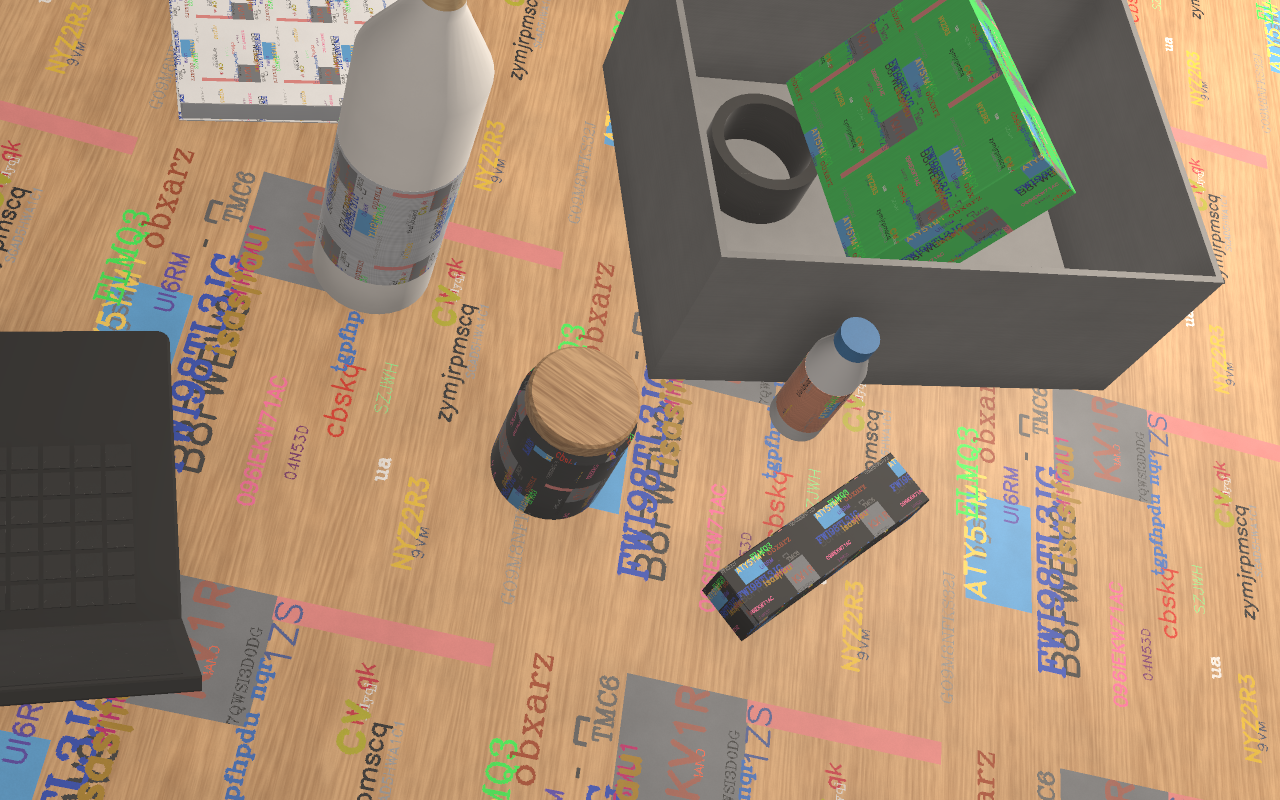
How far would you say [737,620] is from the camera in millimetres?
1097

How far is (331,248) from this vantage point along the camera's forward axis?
3.612 ft

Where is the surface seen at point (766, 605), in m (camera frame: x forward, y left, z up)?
(1.084, -0.087, -0.142)

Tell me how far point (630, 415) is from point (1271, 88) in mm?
883

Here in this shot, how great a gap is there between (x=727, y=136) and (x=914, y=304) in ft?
0.86

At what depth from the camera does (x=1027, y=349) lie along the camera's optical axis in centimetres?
122.7

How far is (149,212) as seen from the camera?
113.4 cm

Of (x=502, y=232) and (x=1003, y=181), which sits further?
(x=502, y=232)

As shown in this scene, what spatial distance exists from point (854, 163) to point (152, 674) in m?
0.66

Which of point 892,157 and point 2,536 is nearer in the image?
point 2,536

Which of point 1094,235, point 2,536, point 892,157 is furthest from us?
point 1094,235

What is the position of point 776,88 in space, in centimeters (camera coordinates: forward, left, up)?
(136.5, -11.8, 27.0)

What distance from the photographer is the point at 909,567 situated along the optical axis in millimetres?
1176

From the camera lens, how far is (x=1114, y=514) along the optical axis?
1255 millimetres

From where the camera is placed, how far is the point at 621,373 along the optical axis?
1048 millimetres

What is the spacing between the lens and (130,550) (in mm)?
1002

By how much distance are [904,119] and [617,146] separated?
0.24 metres
